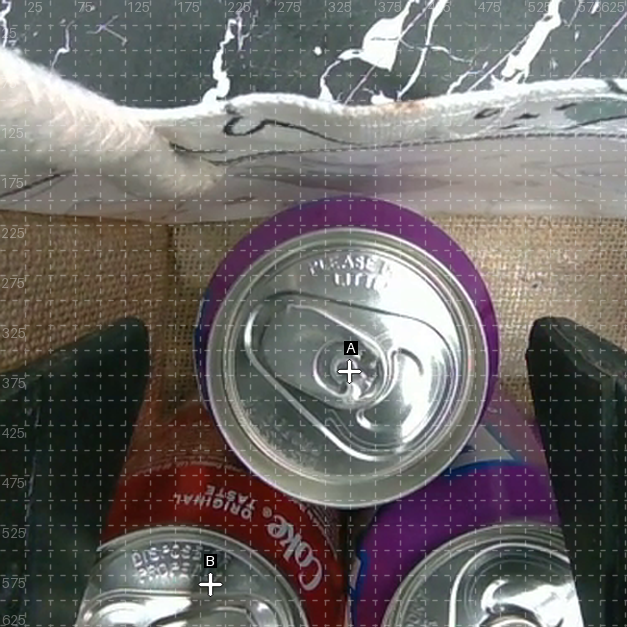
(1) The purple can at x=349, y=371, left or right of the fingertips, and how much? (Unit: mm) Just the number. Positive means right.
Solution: +3
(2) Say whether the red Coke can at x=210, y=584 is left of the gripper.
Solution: Yes
